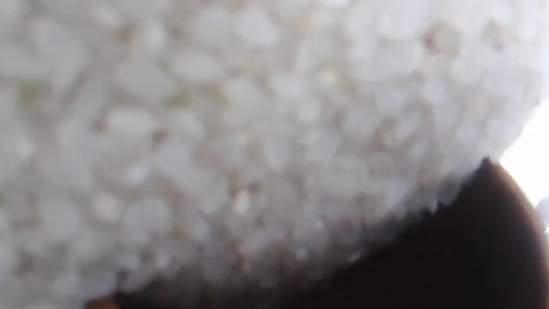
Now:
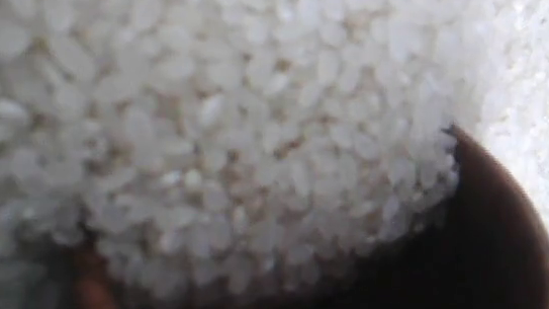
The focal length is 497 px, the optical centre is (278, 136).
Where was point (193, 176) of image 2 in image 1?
moved
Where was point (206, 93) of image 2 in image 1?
moved
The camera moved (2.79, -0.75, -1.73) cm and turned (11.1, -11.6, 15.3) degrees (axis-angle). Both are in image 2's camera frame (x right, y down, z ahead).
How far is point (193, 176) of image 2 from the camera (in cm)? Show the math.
Match in image 1: it moved, so can't triangulate
Estimated depth ≈ 7.2 cm
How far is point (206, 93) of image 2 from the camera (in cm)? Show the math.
Match in image 1: it moved, so can't triangulate
Estimated depth ≈ 7.0 cm
